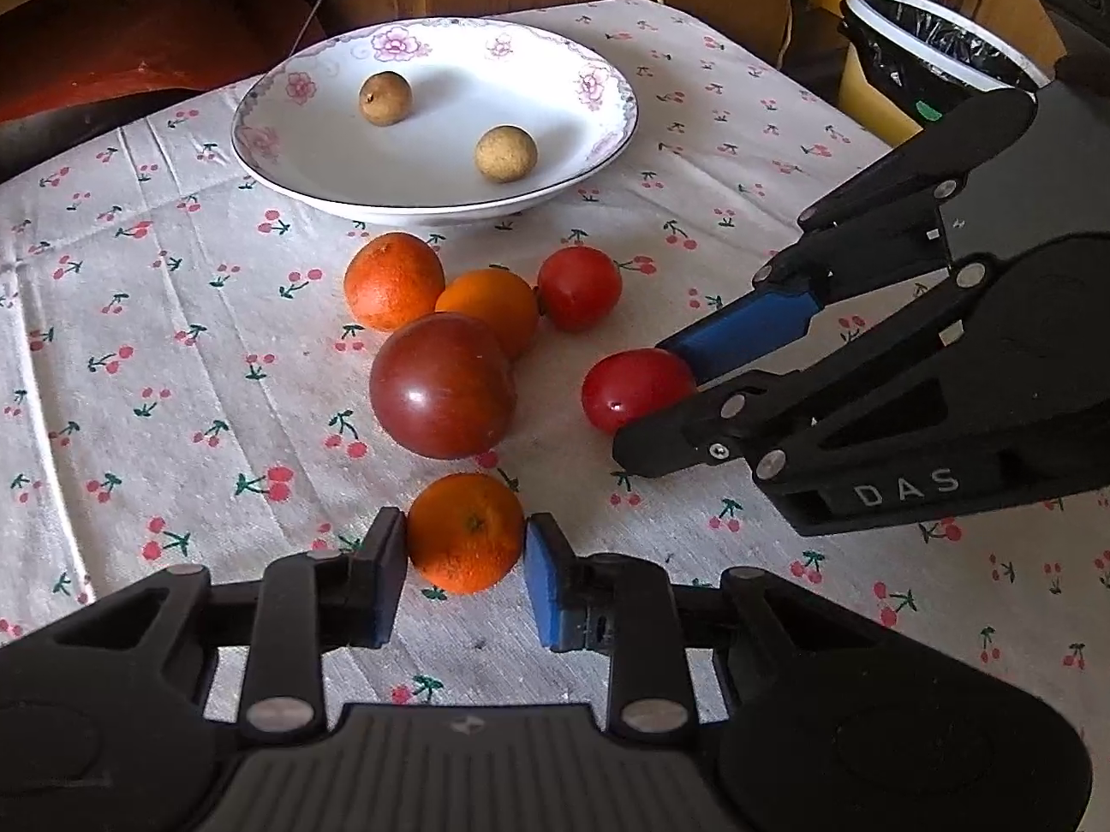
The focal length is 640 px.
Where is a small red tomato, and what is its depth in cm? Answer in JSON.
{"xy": [580, 287], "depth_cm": 20.8}
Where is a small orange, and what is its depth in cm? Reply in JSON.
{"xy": [467, 520], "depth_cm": 14.5}
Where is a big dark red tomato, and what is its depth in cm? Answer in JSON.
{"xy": [443, 383], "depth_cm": 16.8}
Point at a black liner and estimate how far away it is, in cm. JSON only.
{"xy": [894, 65], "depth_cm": 45.1}
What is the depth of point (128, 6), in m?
0.316
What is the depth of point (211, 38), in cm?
34.4
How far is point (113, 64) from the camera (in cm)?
29.2
